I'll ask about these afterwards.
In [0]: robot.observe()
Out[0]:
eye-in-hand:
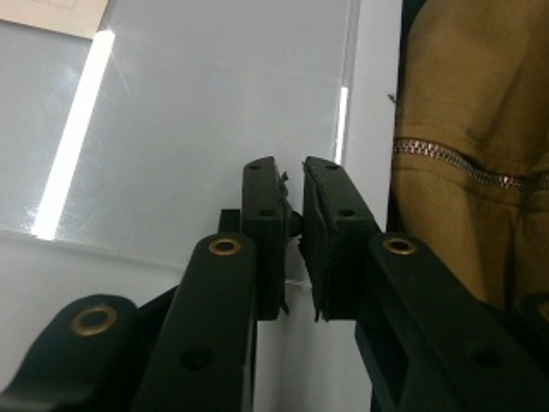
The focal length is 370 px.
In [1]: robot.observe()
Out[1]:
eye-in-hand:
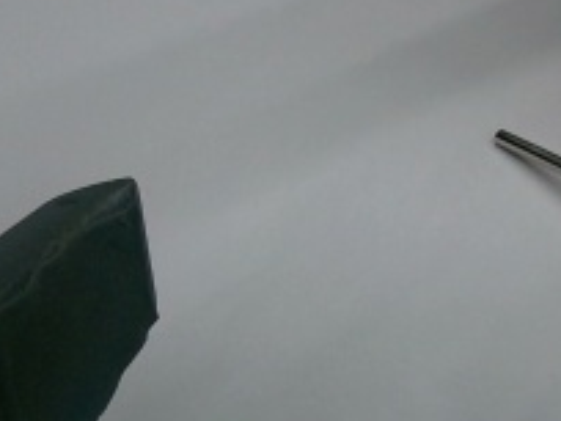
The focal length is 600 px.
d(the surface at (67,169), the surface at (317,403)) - 12.1 cm
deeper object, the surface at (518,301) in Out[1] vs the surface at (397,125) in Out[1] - the surface at (397,125) in Out[1]
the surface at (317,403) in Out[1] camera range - 15.2 cm
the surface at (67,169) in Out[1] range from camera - 21.7 cm
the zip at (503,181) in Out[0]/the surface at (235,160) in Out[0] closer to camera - the surface at (235,160) in Out[0]
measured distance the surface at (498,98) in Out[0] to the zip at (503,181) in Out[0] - 4.0 cm
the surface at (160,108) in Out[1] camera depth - 24.0 cm
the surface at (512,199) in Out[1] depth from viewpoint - 20.0 cm
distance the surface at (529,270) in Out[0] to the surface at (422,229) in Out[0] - 5.0 cm
